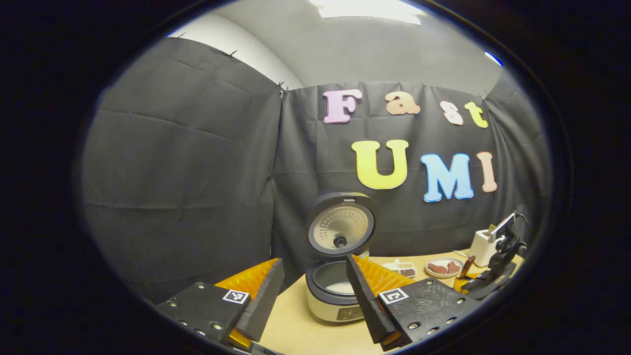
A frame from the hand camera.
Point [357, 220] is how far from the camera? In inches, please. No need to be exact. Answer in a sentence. That's 19 inches.
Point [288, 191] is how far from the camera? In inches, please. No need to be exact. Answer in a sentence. That's 41 inches.
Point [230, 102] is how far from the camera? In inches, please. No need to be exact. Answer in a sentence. That's 30 inches.
